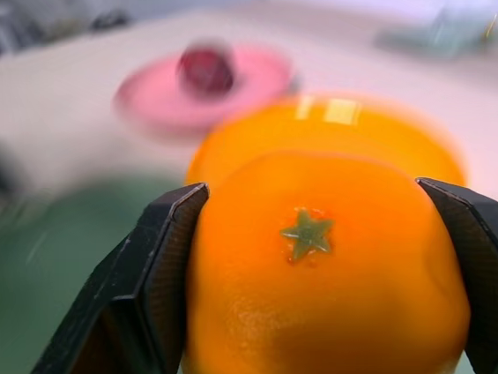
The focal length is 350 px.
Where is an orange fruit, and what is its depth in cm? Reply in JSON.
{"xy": [323, 281], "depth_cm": 6.5}
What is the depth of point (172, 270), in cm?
6.9
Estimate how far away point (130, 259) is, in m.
0.063
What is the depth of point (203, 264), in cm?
7.2
